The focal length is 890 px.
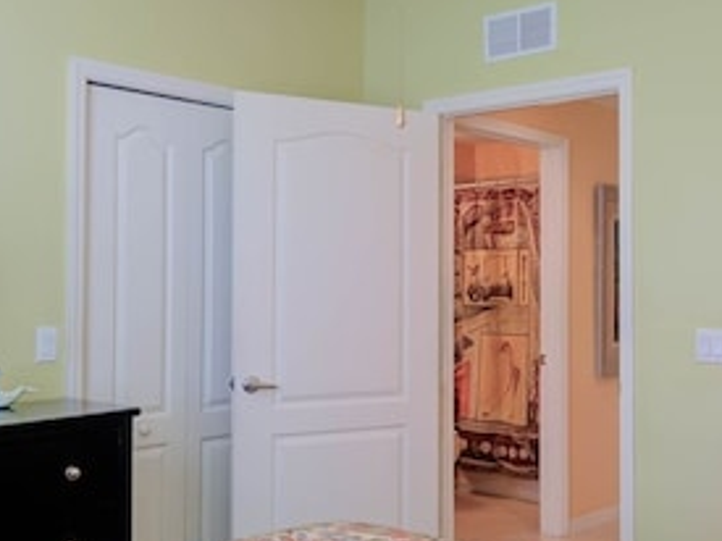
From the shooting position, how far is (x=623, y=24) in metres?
3.37

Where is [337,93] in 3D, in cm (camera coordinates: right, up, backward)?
(-11, 81, -410)

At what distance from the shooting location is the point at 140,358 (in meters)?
3.35

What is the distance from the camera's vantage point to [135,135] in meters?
3.36

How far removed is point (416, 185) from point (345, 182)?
0.36 meters

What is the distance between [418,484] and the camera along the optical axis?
3808mm

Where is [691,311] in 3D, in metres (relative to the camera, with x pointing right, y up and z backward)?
(1.18, -0.15, -3.16)

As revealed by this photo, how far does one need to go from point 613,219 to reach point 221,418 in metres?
2.84

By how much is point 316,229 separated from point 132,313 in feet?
2.59

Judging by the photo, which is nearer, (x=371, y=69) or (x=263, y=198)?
(x=263, y=198)

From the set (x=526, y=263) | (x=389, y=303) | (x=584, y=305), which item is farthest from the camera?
(x=526, y=263)

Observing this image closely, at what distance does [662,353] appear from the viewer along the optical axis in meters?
3.22

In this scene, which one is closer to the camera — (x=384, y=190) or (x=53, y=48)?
(x=53, y=48)

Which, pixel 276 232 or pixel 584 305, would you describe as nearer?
pixel 276 232

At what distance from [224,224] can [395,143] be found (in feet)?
2.63

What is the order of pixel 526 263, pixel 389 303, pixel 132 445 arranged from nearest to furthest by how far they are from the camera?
pixel 132 445, pixel 389 303, pixel 526 263

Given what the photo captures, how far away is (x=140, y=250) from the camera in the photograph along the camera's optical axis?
3363 millimetres

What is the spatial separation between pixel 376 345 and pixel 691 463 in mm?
1309

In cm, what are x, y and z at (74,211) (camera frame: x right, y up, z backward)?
(-100, 20, -313)

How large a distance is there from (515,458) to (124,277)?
134 inches

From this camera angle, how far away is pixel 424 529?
3832mm

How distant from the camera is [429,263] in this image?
3873 mm

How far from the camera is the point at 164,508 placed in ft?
11.1
